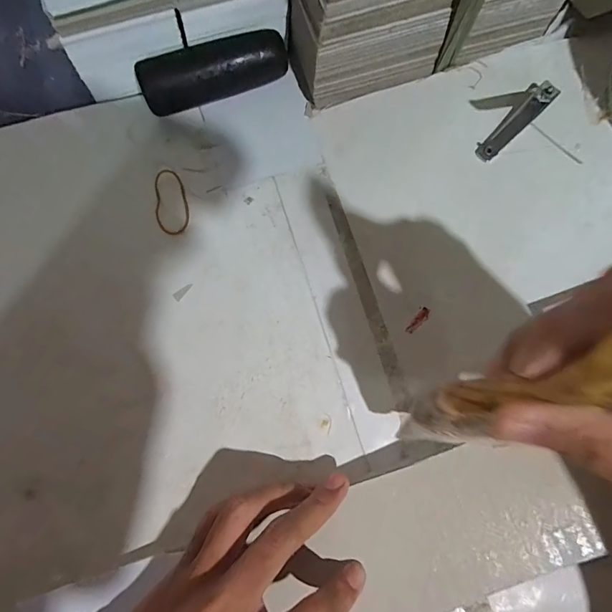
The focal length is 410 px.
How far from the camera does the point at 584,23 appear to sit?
1.030ft

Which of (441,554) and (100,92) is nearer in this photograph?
(441,554)

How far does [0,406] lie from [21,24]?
0.30 metres

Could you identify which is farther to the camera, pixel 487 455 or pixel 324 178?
pixel 324 178

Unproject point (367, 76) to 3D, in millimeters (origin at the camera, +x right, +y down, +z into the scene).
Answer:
(45, -169, 300)

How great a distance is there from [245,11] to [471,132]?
185mm

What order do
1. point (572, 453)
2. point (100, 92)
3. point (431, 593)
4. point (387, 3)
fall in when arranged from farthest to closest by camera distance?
1. point (100, 92)
2. point (387, 3)
3. point (431, 593)
4. point (572, 453)

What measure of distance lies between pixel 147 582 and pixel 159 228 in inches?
8.67

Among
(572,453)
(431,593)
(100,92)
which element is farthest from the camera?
(100,92)

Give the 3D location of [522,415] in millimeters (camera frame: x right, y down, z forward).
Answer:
(71, 36, 134)

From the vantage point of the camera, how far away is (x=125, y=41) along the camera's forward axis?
279mm

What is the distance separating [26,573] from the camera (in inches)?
9.68

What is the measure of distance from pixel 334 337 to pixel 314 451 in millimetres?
74

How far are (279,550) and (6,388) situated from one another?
0.21 m

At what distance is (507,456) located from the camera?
23.2 cm

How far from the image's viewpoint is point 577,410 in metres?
0.13

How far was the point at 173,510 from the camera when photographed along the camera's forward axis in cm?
25.4

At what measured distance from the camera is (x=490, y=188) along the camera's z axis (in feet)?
0.98

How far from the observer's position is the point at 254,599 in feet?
0.64

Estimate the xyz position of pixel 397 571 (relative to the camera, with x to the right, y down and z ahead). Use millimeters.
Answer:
(52, 150, 232)

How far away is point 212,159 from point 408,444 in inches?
9.60

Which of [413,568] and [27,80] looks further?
[27,80]

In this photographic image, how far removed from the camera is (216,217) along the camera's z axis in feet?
0.96
